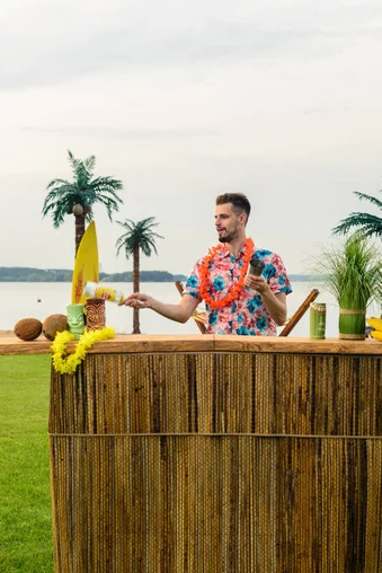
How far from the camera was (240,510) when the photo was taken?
3.61 metres

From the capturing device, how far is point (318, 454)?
3.56 metres

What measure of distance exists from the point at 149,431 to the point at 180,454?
0.17 m

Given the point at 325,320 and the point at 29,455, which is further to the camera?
the point at 29,455

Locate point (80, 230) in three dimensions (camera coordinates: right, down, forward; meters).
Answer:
(-2.79, -1.41, 20.25)

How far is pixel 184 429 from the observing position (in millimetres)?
3565

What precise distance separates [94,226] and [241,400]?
42.0 inches

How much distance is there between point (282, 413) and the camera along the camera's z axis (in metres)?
3.54

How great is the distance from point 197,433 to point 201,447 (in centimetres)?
6

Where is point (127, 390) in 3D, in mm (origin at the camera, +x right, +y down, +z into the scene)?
(-282, 467, 3579)

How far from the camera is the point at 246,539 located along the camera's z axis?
3.62m

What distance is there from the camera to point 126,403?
3582mm

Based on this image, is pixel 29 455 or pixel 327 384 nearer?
pixel 327 384

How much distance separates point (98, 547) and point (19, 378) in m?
10.6

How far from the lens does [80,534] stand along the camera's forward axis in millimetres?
3676

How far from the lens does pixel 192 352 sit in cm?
353

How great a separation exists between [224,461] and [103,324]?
0.83m

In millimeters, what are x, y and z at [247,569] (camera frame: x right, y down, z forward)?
(257, 1286, 3629)

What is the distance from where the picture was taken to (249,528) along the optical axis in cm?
361

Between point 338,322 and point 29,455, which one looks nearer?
point 338,322

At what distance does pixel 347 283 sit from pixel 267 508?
3.59 feet
